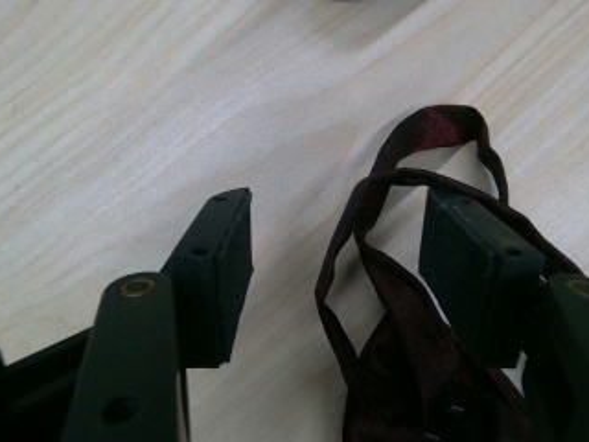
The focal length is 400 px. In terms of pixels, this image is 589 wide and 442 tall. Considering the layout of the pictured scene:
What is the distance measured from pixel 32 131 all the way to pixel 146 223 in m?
0.05

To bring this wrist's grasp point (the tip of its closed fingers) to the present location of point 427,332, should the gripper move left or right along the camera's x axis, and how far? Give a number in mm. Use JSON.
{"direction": "right", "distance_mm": 23}

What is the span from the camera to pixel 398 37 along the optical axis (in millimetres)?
137

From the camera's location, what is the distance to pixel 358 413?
0.12 meters

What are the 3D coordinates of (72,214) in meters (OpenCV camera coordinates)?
(-0.075, -0.002, 0.138)

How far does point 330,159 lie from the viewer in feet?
0.44

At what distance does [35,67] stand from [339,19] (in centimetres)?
10.8

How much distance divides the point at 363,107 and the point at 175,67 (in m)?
0.07

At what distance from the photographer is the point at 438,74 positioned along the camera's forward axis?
0.442 ft

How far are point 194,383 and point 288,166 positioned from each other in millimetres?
78

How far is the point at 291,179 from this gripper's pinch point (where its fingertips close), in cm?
3.3

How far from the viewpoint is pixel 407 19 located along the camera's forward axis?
13.7cm

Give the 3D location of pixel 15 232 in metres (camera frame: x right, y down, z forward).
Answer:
(-0.094, 0.004, 0.139)

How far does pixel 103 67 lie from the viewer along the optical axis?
0.14 m

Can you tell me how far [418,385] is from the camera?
107mm

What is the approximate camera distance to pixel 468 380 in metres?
0.11

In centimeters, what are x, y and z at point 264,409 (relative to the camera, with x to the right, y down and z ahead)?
(-1.0, 6.1, 13.0)

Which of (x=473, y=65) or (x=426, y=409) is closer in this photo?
(x=426, y=409)

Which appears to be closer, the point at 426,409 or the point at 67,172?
the point at 426,409

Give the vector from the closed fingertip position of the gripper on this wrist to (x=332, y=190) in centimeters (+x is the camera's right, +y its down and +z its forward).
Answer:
(-0.2, -1.2, 2.3)

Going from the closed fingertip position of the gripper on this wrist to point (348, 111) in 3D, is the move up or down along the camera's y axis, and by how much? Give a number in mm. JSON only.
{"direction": "up", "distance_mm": 39}

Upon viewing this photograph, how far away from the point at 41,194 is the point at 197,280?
95mm

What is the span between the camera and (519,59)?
0.438 ft

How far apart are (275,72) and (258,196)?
43mm

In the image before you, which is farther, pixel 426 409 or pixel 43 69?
pixel 43 69
